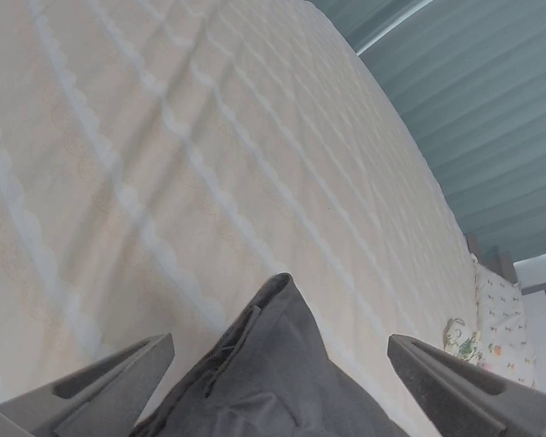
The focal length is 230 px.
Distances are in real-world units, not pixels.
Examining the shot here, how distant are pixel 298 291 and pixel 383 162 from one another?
45.8 centimetres

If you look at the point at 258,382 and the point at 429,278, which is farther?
the point at 429,278

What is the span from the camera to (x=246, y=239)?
0.714 feet

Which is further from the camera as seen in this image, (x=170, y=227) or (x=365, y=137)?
(x=365, y=137)

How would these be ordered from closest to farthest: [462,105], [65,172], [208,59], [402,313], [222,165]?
[65,172] < [222,165] < [208,59] < [402,313] < [462,105]

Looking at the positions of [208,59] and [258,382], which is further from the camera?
[208,59]

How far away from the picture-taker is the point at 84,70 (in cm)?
16.3

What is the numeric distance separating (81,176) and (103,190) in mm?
20

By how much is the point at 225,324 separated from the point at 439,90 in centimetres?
154.2

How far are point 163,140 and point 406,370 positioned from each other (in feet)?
0.758

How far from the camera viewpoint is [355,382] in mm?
228

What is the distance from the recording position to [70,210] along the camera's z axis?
0.132 meters

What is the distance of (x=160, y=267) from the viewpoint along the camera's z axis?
0.160 m

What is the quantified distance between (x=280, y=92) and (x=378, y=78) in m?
1.221

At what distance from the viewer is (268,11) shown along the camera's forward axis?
1.562 feet

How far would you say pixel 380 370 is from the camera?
0.277 meters

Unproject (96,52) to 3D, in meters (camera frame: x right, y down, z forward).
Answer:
(-0.180, -0.170, 0.174)

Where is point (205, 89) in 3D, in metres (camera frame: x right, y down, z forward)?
(-0.078, -0.149, 0.247)

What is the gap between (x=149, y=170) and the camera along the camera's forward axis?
0.178m

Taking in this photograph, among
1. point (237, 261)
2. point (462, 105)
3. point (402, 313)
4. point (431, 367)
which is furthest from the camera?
point (462, 105)

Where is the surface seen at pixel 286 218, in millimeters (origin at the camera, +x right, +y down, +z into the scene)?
(14, 0, 260)

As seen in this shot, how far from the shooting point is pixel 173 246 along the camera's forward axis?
17.2 centimetres

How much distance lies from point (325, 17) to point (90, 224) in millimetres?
1246
